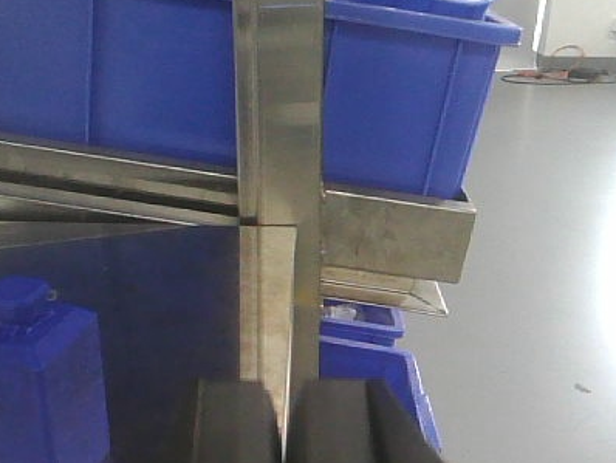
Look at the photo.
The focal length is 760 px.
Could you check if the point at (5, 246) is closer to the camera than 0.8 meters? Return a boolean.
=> True
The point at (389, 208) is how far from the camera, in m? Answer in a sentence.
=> It's roughly 0.613 meters from the lens.
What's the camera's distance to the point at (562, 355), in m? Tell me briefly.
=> Maybe 1.815 meters.
